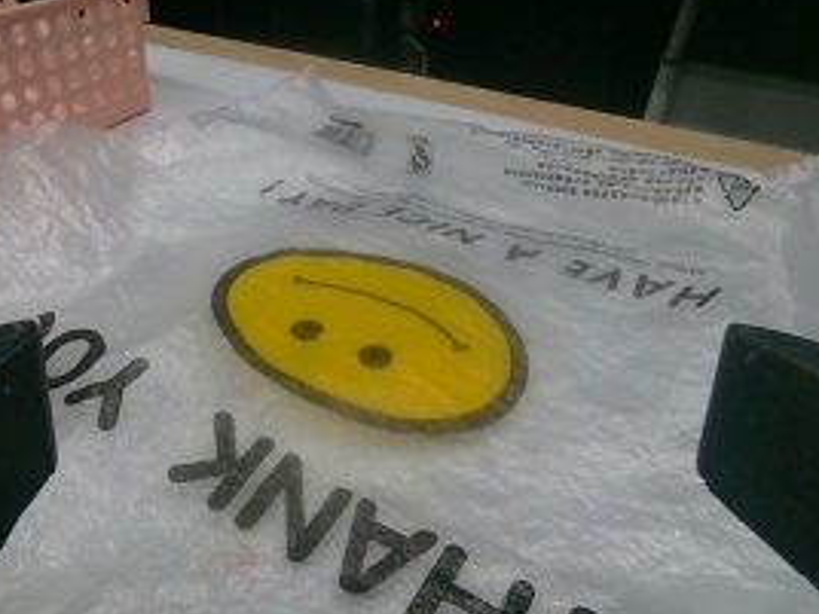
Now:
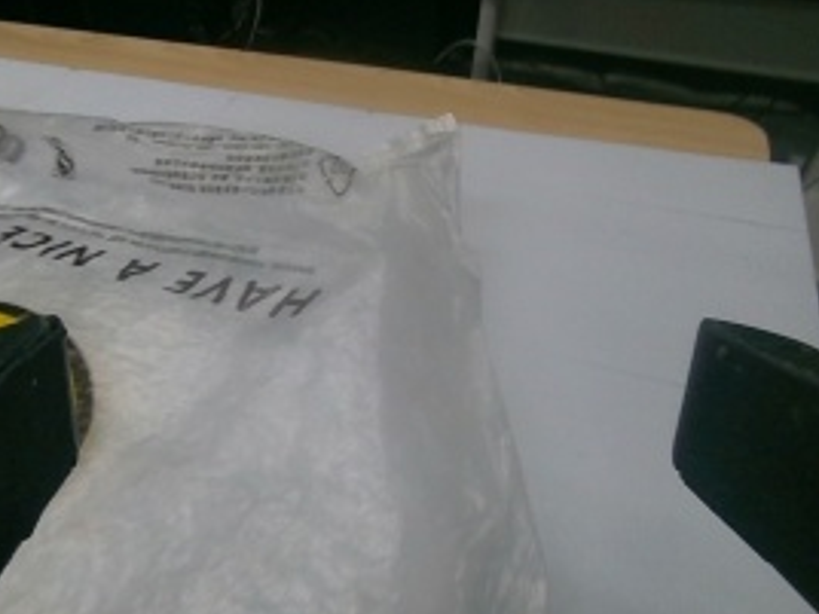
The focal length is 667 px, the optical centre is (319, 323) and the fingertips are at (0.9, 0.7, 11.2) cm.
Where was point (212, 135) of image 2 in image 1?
[590, 149]
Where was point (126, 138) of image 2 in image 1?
[504, 143]
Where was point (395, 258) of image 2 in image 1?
[803, 268]
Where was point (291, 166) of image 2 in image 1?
[683, 180]
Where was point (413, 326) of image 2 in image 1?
out of view
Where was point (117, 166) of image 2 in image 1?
[487, 166]
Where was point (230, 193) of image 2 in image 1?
[617, 198]
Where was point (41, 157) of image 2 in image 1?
[394, 154]
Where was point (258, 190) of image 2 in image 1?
[648, 198]
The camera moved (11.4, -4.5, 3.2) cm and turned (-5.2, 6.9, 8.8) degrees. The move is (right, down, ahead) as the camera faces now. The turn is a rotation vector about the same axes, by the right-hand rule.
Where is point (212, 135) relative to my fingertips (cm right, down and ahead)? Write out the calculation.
Match in image 1: (590, 149)
Lens distortion: small
With the camera's turn undone = (590, 149) rotated by (5.2, -6.9, -8.8) degrees = (474, 57)
Disparity in x = 474 - 212 = 262 px
Pixels from centre = 474 - 319 = 155 px
Depth = (focal length * move right - pixels from centre * move ahead) / disparity = (667 * 11.4 - 155 * 3.2) / 262 = (7603.8 - 496) / 262 = 7107.8 / 262 = 27.1 cm
Right of the camera = (x - centre x) * depth / focal length = (212 - 319) * 27.1 / 667 = -4.3 cm
Down from the camera = (y - centre y) * depth / focal length = (135 - 323) * 27.1 / 667 = -7.6 cm
Offset = (right, down, depth) - fingertips = (-4.3, -7.6, 27.1) - (0.9, 0.7, 11.2) = (-5.2, -8.3, 15.9) cm
Between the fingers? no
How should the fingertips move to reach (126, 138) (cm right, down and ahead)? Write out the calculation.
Match in image 1: (504, 143)
Lens distortion: small
With the camera's turn undone = (504, 143) rotated by (5.2, -6.9, -8.8) degrees = (390, 61)
Disparity in x = 390 - 126 = 264 px
Pixels from centre = 390 - 319 = 71 px
Depth = (focal length * move right - pixels from centre * move ahead) / disparity = (667 * 11.4 - 71 * 3.2) / 264 = (7603.8 - 227.2) / 264 = 7376.6 / 264 = 27.9 cm
Right of the camera = (x - centre x) * depth / focal length = (126 - 319) * 27.9 / 667 = -8.1 cm
Down from the camera = (y - centre y) * depth / focal length = (138 - 323) * 27.9 / 667 = -7.7 cm
Offset = (right, down, depth) - fingertips = (-8.1, -7.7, 27.9) - (0.9, 0.7, 11.2) = (-9.0, -8.4, 16.7) cm
Between the fingers? no
